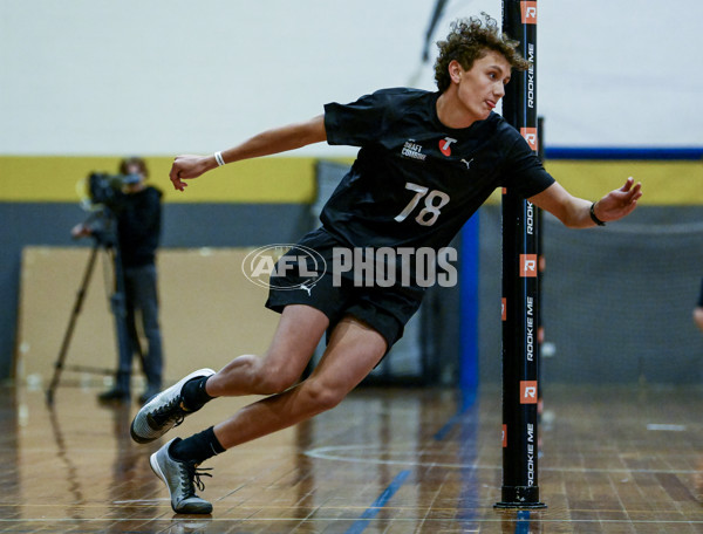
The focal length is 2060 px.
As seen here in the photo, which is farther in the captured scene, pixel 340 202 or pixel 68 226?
pixel 68 226

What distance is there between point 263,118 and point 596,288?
3.94 metres

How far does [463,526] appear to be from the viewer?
6.85m

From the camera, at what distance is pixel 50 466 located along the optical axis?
9.94 metres

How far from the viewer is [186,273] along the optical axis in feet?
70.1

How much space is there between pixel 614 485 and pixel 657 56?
12711 mm

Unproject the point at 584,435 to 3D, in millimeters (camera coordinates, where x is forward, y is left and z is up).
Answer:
(12945, -1461, -1056)

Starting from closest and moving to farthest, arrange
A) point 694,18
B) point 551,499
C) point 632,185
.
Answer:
point 632,185
point 551,499
point 694,18

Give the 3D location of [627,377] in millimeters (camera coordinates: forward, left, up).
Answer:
(21422, -2868, -1151)

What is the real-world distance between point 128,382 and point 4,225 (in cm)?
526

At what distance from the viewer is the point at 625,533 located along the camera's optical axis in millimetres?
6652

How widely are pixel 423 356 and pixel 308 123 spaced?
1394cm

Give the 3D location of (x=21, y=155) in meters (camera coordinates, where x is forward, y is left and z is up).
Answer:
(22.19, 3.55, 1.20)

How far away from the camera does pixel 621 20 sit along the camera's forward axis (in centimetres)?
2097

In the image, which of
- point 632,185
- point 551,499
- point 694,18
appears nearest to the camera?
point 632,185

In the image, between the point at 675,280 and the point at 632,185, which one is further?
the point at 675,280

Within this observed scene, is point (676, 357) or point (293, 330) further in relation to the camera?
point (676, 357)

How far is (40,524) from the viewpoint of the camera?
22.9 feet

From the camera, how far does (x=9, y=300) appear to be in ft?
72.4

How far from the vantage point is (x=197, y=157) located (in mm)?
7223

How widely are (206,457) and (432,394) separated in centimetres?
1214

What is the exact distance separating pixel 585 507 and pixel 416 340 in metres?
13.1

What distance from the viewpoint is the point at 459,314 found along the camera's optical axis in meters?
21.0
